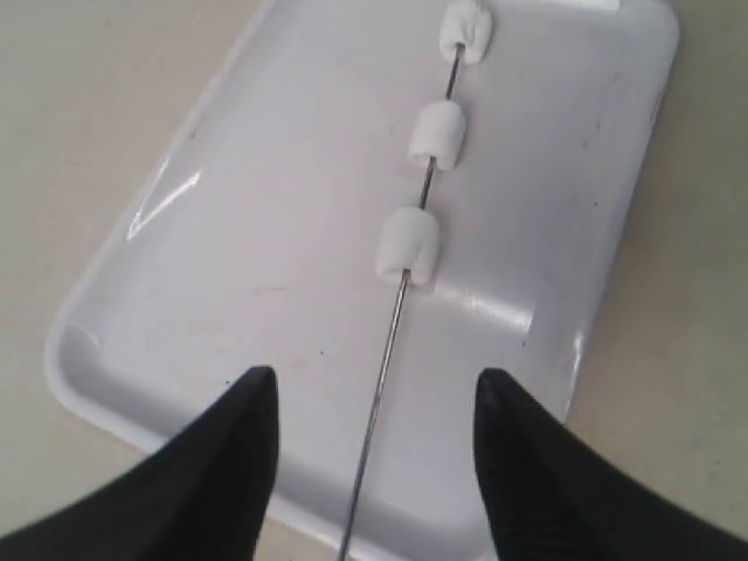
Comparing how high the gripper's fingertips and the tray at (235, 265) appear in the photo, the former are lower.
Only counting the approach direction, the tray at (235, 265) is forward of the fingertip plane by 120 mm.
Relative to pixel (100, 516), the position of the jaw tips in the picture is higher.
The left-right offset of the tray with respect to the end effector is 58 mm to the left.
